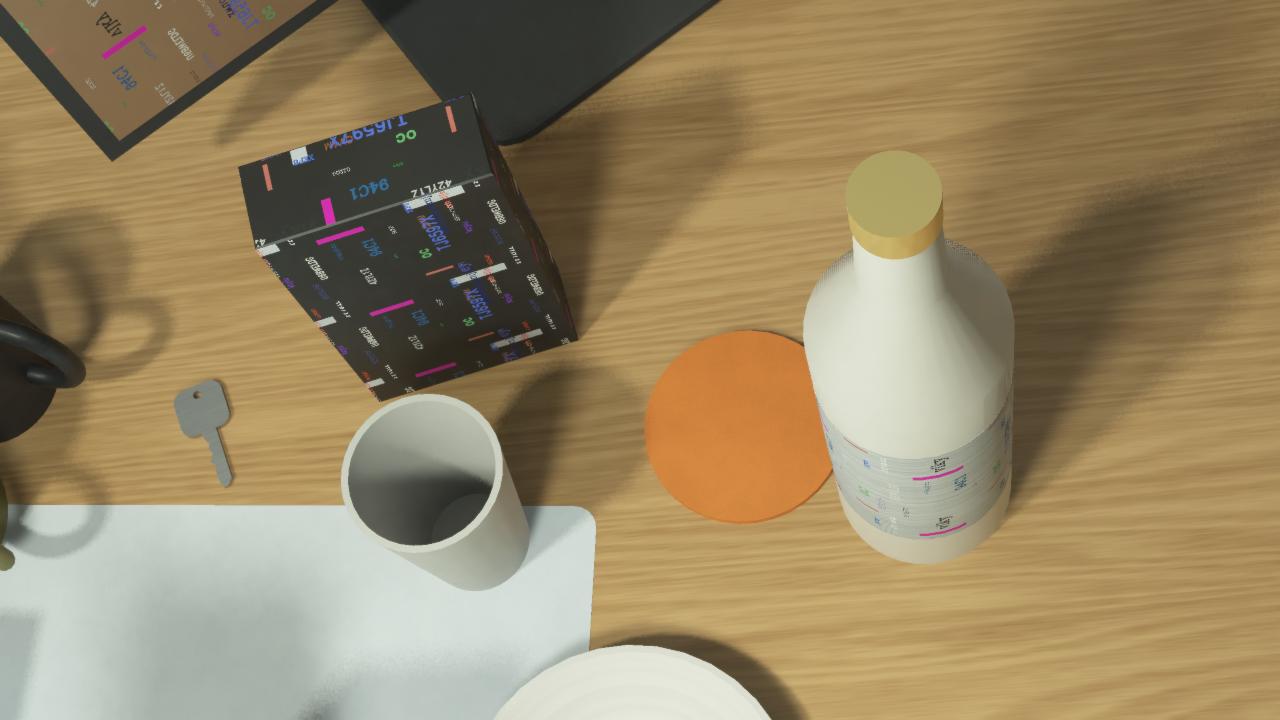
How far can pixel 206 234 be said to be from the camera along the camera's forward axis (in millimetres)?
1033

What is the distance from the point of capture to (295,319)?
3.311 feet

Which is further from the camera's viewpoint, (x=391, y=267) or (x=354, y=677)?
(x=354, y=677)

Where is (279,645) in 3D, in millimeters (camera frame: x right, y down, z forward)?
(-163, 129, 952)

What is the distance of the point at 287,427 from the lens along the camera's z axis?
0.990 meters

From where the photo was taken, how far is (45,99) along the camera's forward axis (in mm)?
1076

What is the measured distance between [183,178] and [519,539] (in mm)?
273

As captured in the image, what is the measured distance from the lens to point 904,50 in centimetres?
100.8

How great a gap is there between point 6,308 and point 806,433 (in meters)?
0.373

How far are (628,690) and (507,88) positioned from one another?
305 millimetres

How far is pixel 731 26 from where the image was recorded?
3.373 ft

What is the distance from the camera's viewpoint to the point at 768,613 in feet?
3.025

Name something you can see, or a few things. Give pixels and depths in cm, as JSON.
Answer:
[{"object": "cup", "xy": [437, 491], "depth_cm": 94.4}, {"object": "bottle", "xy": [913, 370], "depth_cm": 72.6}]

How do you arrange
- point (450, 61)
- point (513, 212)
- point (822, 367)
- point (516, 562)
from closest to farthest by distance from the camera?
point (822, 367) < point (513, 212) < point (516, 562) < point (450, 61)

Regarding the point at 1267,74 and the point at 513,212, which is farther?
the point at 1267,74

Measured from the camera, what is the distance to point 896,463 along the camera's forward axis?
78.8 cm

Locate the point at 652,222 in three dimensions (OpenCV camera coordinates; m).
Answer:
(0.006, -0.065, 0.997)

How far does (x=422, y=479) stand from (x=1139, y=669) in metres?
0.319
